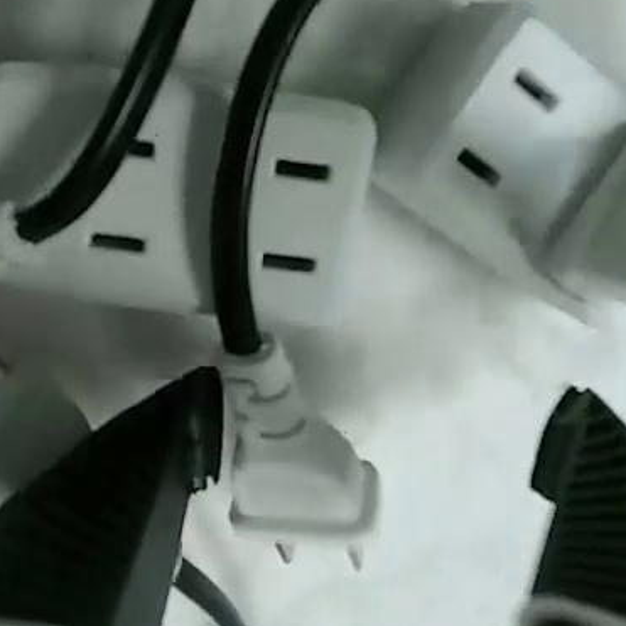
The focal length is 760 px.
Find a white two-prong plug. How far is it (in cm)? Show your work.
Location: (306, 488)
Endpoints: (233, 458), (353, 449)
Apparent span = sqrt((353 - 233)^2 + (458 - 449)^2) = 120 px
True span ≈ 1.9 cm
Depth = focal length * true span / apparent span = 760 * 1.9 / 120 = 12.0 cm
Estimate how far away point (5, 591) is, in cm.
8.2
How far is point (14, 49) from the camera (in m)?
0.110
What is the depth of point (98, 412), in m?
0.128
